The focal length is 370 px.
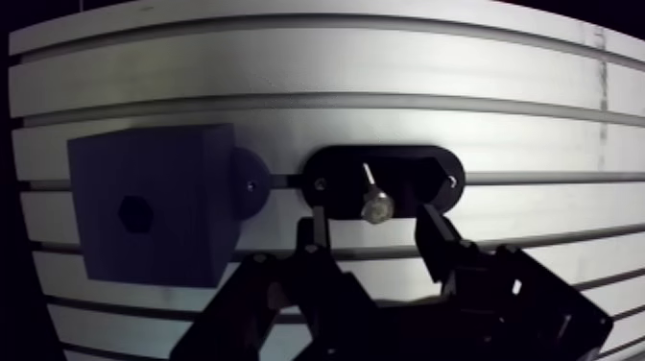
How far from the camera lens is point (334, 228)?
237 millimetres

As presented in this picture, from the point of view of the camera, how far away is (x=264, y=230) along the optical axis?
237 millimetres

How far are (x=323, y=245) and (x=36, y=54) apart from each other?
25.8 centimetres

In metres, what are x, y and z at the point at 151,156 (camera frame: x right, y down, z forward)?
(-0.071, -0.013, 0.155)

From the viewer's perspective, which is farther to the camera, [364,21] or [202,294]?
[202,294]

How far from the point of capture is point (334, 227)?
236mm

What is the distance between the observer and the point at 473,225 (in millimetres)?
238

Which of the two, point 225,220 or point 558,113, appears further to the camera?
point 558,113

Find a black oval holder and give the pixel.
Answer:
(423, 168)

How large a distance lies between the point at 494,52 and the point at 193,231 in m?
0.21

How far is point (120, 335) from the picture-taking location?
0.838 ft

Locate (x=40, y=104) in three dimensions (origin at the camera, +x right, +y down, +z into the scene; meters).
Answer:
(-0.198, -0.059, 0.215)

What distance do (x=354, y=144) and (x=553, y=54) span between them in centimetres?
16.6

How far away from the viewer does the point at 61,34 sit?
8.06 inches

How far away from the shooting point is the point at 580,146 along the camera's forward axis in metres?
0.23

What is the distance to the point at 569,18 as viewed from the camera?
20.6 cm

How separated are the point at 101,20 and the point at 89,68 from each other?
34 millimetres

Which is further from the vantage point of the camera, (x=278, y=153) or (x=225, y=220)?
(x=278, y=153)

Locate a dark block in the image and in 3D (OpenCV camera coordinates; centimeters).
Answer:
(182,173), at (-5.6, -0.5, 15.7)
